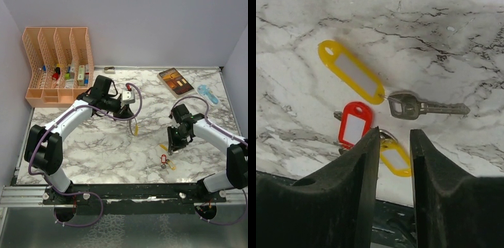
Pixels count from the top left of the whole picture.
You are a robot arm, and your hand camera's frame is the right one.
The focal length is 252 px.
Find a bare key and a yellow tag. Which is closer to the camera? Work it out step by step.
Bare key: at (425, 105), depth ≈ 16.7 cm
Yellow tag: at (350, 71), depth ≈ 14.3 cm
Depths: 14.3 < 16.7
Answer: yellow tag
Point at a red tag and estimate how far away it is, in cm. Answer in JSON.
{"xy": [354, 123], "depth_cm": 18.6}
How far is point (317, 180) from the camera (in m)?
0.073
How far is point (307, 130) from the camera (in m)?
0.212
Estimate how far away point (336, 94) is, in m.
0.176
